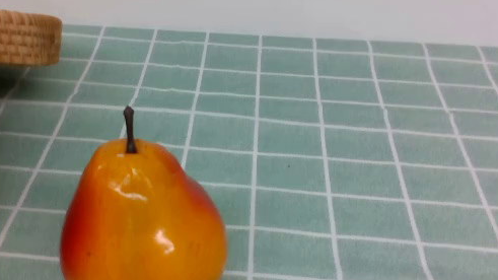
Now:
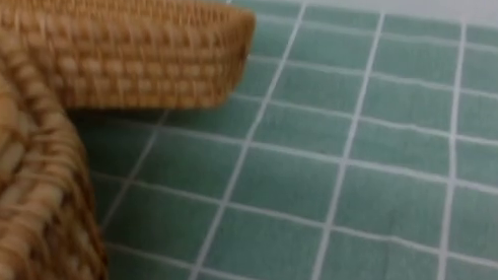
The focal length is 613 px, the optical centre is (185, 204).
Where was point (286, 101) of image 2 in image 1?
[93, 82]
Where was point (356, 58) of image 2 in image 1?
[139, 55]
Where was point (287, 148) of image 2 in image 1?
[93, 106]
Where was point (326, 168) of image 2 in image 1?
[118, 113]
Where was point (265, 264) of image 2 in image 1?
[80, 163]
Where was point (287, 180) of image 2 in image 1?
[94, 122]
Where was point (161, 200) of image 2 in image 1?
[11, 139]
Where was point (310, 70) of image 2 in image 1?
[109, 64]
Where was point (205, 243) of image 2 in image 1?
[41, 157]
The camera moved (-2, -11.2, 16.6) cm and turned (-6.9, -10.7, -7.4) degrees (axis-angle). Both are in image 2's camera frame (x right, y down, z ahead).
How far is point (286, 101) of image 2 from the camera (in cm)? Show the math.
In image 1: (93, 82)
Lens distortion: small
Corrected for the turn = (93, 82) rotated by (6.9, 10.7, 7.4) degrees = (229, 1)
Disparity in y = 1 - 101 = -100 px
Pixels from centre = 1 - 204 = -203 px
Depth = (focal length * move down - pixels from centre * move ahead) / disparity = (613 * (-11.2) - (-203) * 16.6) / (-100) = (-6865.6 - (-3369.8)) / (-100) = -3495.8 / (-100) = 35.0 cm
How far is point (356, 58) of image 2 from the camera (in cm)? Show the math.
In image 1: (139, 55)
Lens distortion: small
Corrected for the turn = (139, 55) rotated by (6.9, 10.7, 7.4) degrees = (280, -25)
Disparity in y = -25 - 58 = -83 px
Pixels from centre = -25 - 204 = -229 px
Depth = (focal length * move down - pixels from centre * move ahead) / disparity = (613 * (-11.2) - (-229) * 16.6) / (-83) = (-6865.6 - (-3801.4)) / (-83) = -3064.2 / (-83) = 36.9 cm
